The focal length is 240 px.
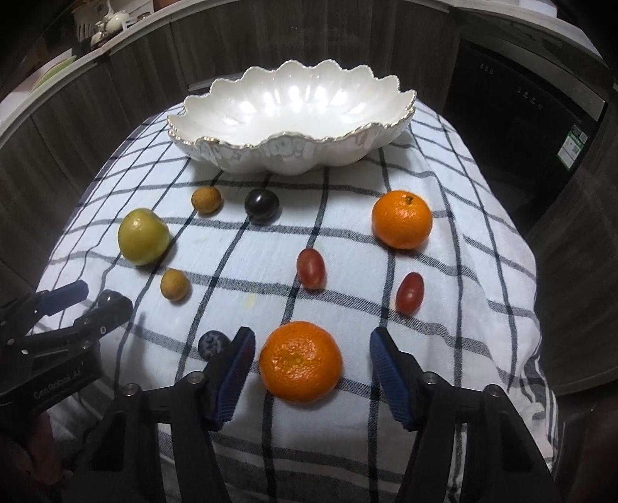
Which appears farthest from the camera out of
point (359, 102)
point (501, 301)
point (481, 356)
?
point (359, 102)

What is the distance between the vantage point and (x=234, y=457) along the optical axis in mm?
103

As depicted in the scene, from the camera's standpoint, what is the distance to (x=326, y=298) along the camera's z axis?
6.16 inches

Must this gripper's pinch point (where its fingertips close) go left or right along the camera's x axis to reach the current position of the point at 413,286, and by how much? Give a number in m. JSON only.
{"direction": "right", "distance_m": 0.064}

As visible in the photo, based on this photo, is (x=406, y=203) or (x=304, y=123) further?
(x=304, y=123)

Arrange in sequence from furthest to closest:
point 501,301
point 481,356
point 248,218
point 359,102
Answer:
point 359,102
point 248,218
point 501,301
point 481,356

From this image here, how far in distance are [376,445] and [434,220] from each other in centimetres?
17.6

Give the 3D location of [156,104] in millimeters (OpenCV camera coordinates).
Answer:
(-676, -704, 674)

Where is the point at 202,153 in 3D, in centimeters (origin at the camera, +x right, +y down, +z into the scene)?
(-9.2, -9.6, 16.7)

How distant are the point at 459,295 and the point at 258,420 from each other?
0.153 m

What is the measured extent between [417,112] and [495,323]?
33.5 cm

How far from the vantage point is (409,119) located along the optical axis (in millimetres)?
171

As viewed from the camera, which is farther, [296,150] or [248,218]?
[248,218]

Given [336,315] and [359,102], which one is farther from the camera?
[359,102]

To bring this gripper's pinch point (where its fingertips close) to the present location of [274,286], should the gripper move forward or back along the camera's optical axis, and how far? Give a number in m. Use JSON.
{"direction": "forward", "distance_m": 0.033}

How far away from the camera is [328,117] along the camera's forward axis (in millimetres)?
277

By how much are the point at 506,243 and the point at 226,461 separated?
0.918 ft

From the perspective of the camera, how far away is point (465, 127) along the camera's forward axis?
54.1 cm

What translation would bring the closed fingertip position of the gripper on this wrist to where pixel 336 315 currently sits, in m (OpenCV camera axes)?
(0.014, -0.006, 0.021)

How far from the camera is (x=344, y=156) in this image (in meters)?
0.178

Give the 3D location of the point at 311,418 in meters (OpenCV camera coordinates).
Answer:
(-0.001, 0.087, 0.117)

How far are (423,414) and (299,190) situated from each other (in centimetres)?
19.8

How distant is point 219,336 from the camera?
0.438 feet

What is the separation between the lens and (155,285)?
6.47 inches

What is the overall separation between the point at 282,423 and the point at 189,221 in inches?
7.28

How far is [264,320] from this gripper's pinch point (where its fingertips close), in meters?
0.038

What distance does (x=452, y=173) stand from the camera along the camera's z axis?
21.5 centimetres
